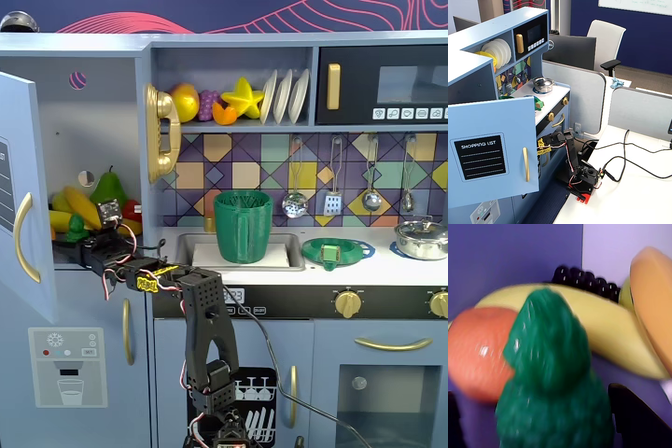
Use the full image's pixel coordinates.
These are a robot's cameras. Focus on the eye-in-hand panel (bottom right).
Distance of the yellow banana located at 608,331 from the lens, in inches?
7.0
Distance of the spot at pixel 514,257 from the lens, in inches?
10.6
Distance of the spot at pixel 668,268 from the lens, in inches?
6.2
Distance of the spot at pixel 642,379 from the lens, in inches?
6.9
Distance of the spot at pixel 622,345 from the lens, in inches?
6.7
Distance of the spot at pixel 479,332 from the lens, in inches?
5.6
